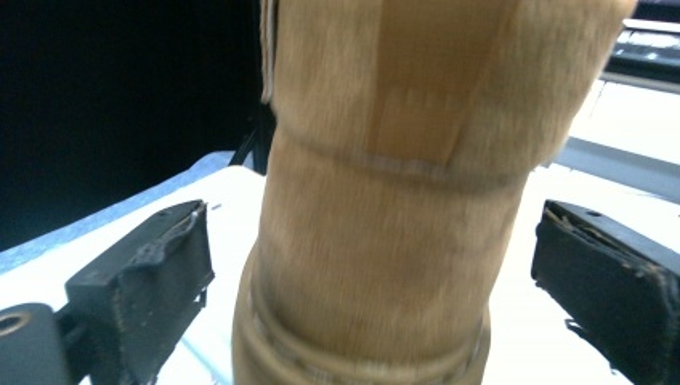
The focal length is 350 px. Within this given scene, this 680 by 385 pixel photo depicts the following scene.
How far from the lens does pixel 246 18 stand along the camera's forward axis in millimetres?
1274

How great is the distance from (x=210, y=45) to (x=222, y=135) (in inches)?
15.00

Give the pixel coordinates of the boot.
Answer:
(393,199)

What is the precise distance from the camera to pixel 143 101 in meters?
1.18

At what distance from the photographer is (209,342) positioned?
0.32 metres

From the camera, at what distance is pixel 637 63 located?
0.70 m

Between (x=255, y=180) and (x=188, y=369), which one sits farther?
(x=255, y=180)

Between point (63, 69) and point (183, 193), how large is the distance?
0.75 meters

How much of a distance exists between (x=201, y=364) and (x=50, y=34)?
1.01 m

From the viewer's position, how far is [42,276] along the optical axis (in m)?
0.37

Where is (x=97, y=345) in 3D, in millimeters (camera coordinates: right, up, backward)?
(-43, -27, -61)

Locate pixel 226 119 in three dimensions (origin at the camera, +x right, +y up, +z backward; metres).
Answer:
(-0.488, 0.315, -1.514)

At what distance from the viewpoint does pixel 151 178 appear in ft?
4.34

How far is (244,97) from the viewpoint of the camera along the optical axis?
4.866ft

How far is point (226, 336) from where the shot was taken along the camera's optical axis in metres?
0.33

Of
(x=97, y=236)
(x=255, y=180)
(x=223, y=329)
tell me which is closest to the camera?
(x=223, y=329)

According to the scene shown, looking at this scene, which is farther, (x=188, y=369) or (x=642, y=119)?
(x=642, y=119)

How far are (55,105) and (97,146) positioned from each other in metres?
0.17
